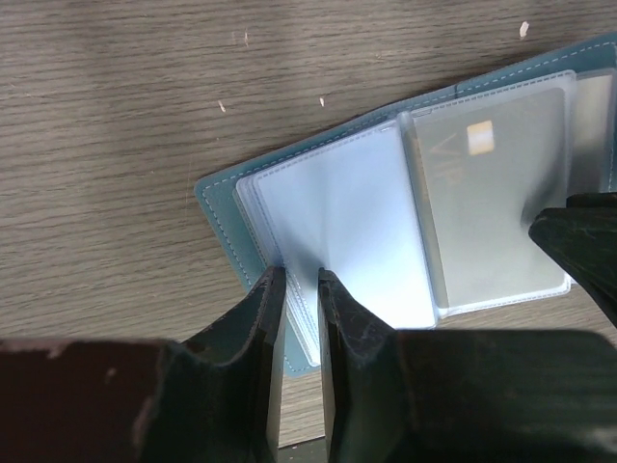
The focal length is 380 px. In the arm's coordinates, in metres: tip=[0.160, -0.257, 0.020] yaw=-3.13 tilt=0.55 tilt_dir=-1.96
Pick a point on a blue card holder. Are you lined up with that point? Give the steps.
Blue card holder: pixel (592, 55)
Where the gripper would land: (301, 279)
Gap right in the picture ≈ 0.097 m
Gap up in the picture ≈ 0.082 m
Picture right, in the arm's axes = (cos(yaw), sin(yaw)) = (cos(-3.13), sin(-3.13)) = (-1.000, -0.012)
Picture up, in the arm's axes = (-sin(yaw), cos(yaw)) = (0.012, -1.000)
Move = gap right × picture right + gap up × picture up = 0.097 × (-1.000, -0.012) + 0.082 × (0.012, -1.000) = (-0.096, -0.083) m
Goal = tip + move = (0.160, -0.257) + (-0.096, -0.083) = (0.064, -0.340) m
Distance to move = √((-0.096)² + (-0.083)²) = 0.127 m
Lined up (within 0.02 m)? 0.127 ≥ 0.02, so no
